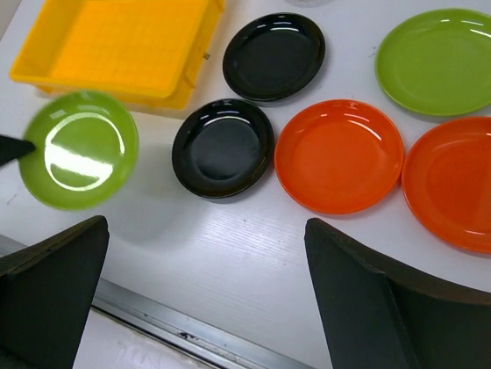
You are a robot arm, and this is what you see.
Q1. Does the right half of the photo contain less or more of the orange plate near (339, 151) than the left half?
A1. more

Q2. Which way should the wrist camera pan, right or left, to push the lime-green plate near (433, 60) out of the image soonest?
A2. left

